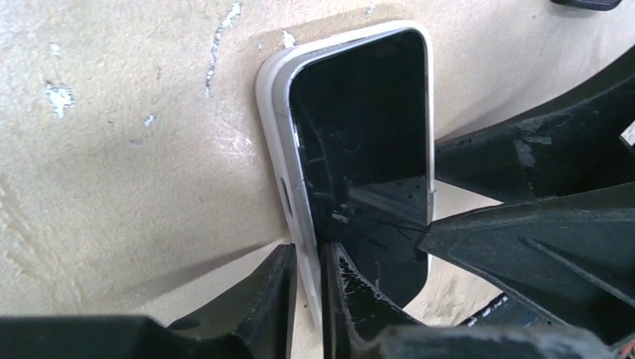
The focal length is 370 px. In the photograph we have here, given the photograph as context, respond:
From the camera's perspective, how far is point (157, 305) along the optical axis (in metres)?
0.139

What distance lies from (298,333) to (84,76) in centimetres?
14.8

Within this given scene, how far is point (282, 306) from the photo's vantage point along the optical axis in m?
0.092

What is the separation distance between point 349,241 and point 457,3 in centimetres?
11.7

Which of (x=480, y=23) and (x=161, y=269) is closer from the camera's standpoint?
(x=161, y=269)

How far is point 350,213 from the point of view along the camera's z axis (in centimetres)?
15.4

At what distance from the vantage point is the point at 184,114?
0.120m

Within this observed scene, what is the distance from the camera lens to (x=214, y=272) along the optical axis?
0.484 ft

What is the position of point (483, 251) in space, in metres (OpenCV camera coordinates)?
(0.062, 0.027, 0.136)

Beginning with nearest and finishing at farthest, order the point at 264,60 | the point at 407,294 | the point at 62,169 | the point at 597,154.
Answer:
the point at 62,169 → the point at 264,60 → the point at 597,154 → the point at 407,294

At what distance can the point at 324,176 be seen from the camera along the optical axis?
14.0 centimetres

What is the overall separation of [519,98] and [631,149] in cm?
7.4

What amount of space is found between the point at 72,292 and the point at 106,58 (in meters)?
0.075

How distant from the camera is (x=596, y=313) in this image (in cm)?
13.4

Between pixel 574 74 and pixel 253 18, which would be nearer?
pixel 253 18

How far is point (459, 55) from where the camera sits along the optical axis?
17.8 cm

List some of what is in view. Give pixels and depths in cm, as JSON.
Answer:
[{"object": "whitish phone case", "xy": [271, 124], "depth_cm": 12.8}]

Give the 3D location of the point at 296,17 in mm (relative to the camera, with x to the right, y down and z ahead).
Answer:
(-7, -55, 128)
